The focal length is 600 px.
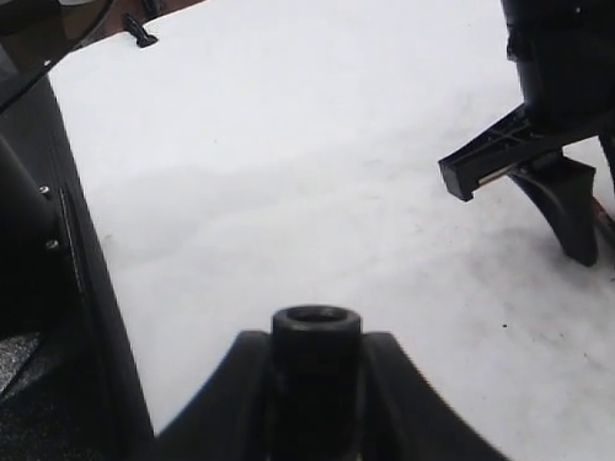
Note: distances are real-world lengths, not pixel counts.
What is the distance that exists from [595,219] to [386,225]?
0.417 ft

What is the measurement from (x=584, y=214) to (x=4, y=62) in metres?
2.16

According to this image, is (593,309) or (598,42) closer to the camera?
(598,42)

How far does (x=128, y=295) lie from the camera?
407mm

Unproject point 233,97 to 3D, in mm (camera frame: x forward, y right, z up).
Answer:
(557, -69, 124)

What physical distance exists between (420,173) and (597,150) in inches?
4.73

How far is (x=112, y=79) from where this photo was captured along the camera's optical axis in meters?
0.63

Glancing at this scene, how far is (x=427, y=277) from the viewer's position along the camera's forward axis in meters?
0.36

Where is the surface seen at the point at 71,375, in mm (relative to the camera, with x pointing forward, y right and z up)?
(360, -138, -85)

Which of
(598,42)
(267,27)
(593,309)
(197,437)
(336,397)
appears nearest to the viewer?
(197,437)

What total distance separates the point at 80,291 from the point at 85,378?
70 mm

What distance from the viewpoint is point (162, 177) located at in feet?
1.61

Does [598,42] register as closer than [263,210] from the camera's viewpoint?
Yes

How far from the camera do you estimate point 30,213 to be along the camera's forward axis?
1.414 ft

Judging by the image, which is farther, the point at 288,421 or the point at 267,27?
the point at 267,27

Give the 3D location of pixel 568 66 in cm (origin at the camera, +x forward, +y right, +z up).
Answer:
(27.8, 12.2, 7.7)

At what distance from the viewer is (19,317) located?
0.40 metres

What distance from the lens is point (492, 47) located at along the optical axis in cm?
52.5

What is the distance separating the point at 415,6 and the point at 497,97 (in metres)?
0.19

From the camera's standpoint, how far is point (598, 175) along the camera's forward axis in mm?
392

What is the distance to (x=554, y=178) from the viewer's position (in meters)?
0.32

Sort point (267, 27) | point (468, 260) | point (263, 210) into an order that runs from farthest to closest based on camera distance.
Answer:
point (267, 27) → point (263, 210) → point (468, 260)

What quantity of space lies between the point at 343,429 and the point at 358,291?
0.851ft
